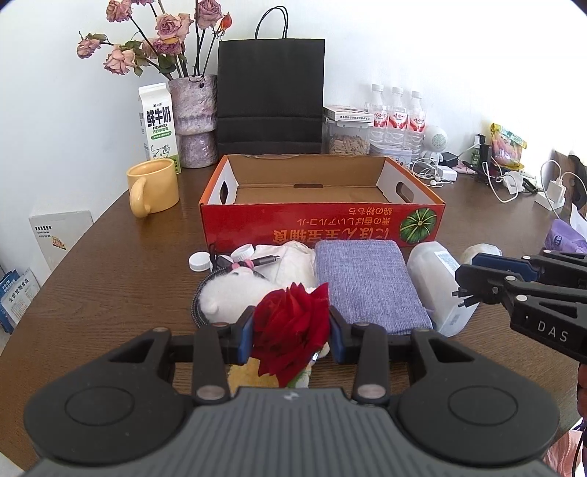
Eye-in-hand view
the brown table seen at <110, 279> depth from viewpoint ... 29.9cm
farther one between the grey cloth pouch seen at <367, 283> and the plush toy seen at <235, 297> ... the grey cloth pouch
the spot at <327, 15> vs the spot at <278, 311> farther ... the spot at <327, 15>
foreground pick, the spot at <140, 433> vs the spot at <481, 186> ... the spot at <140, 433>
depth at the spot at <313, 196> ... 50.5cm
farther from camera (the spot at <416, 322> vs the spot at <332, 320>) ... the spot at <416, 322>
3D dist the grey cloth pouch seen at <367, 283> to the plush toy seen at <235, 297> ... 12.1cm
